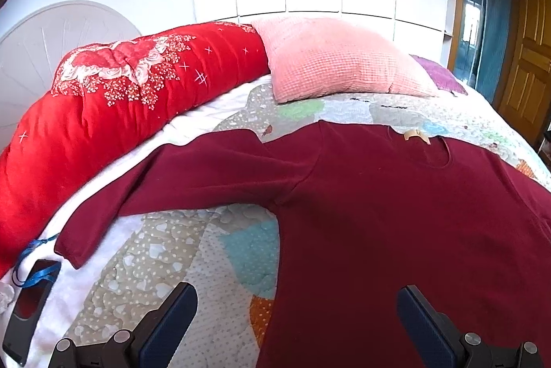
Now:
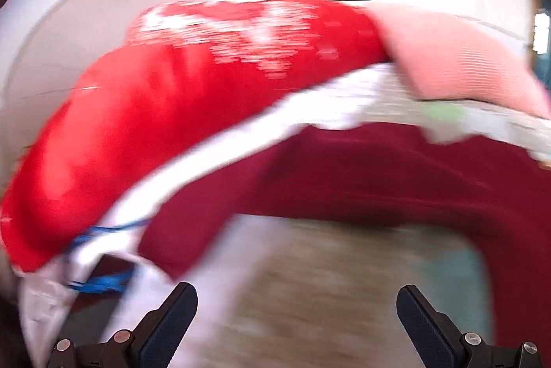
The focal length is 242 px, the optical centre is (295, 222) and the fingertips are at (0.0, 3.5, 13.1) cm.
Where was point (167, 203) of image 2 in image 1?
[75, 215]
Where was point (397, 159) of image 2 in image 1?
[210, 160]
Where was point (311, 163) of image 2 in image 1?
[159, 174]
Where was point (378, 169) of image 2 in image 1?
[197, 169]
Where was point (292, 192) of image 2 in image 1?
[146, 196]
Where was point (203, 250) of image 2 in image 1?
[98, 243]
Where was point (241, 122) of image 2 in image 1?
[133, 148]
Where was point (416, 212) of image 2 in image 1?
[224, 196]
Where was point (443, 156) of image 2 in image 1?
[267, 148]
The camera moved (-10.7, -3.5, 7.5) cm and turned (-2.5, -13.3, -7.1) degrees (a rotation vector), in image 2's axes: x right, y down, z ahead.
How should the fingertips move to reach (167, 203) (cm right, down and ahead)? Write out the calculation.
In image 1: (75, 215)
Lens distortion: too large to triangulate
Depth by eye ≈ 21.2 cm
Right of the camera ≈ -12.5 cm
Down from the camera ≈ -1.8 cm
Offset = (right, down, depth) - fingertips = (-12.5, -1.8, 21.2) - (0.0, 3.5, 13.1) = (-12.5, -5.3, 8.1) cm
Would the fingertips close on that exact spot? no
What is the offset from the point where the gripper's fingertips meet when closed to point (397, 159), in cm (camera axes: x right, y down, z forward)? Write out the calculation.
In image 1: (210, 160)
Lens distortion: too large to triangulate
Depth by eye ≈ 18.6 cm
Right of the camera ≈ 8.5 cm
Down from the camera ≈ -5.2 cm
Offset = (right, down, depth) - fingertips = (8.5, -5.2, 18.6) - (0.0, 3.5, 13.1) = (8.5, -8.7, 5.5) cm
Would the fingertips close on that exact spot? no
